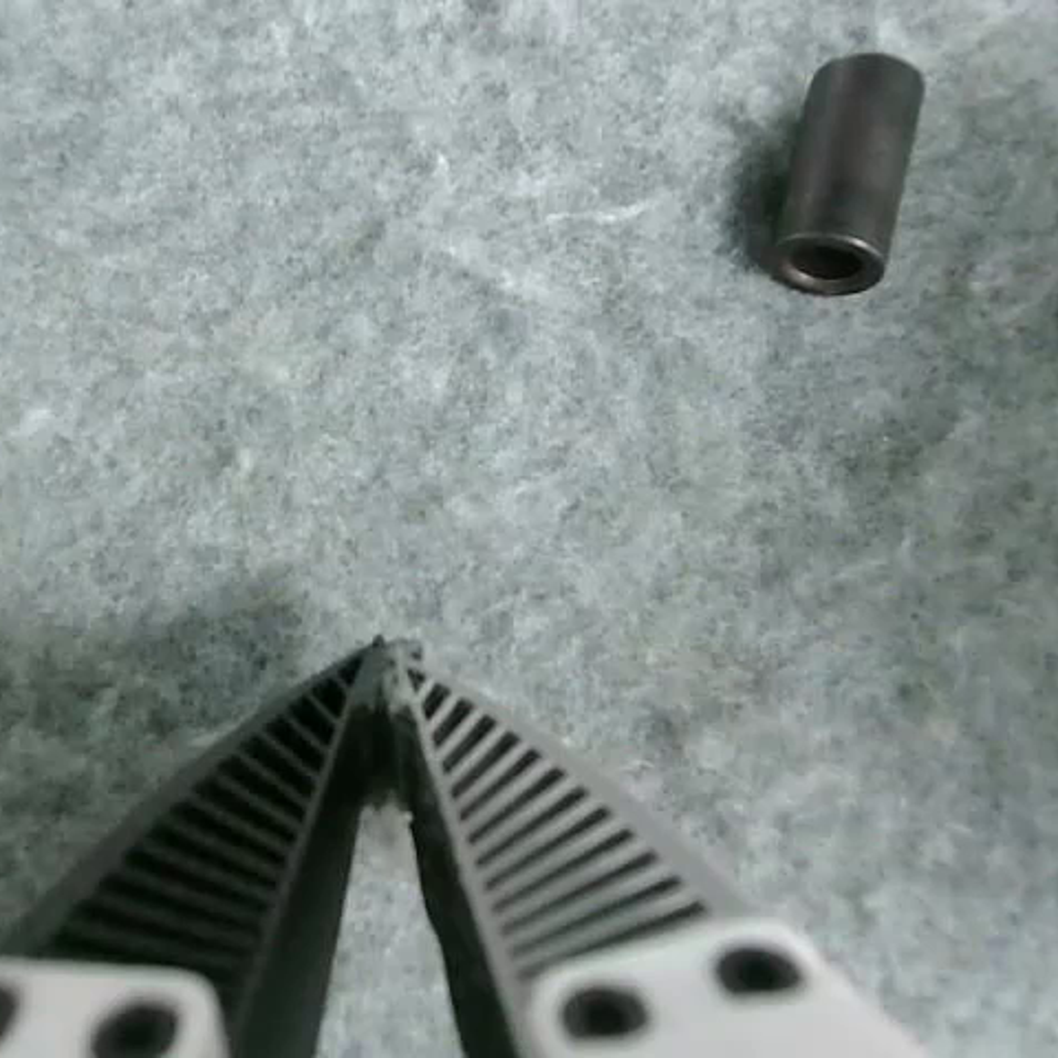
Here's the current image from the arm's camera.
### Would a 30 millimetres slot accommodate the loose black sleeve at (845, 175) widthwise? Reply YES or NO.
YES

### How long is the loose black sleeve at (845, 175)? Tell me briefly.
37 millimetres end to end.

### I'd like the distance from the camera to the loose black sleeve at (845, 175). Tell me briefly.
Roughly 151 millimetres.

